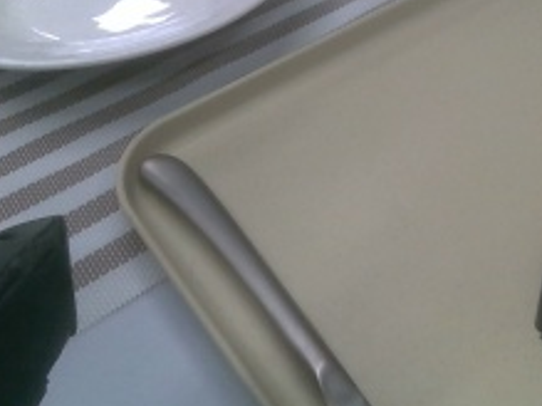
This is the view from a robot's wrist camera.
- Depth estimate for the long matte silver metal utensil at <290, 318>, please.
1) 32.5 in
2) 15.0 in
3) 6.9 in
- 3
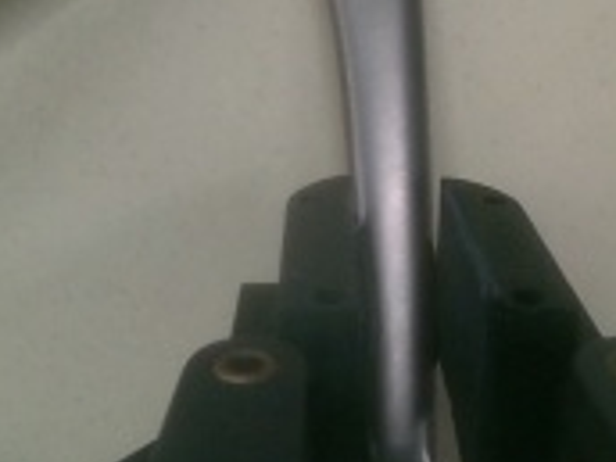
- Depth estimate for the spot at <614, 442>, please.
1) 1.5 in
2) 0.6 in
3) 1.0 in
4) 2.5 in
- 4
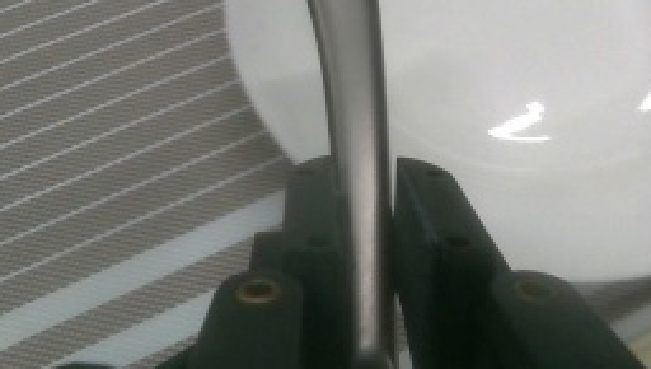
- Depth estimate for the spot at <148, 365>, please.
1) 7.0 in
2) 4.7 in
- 1
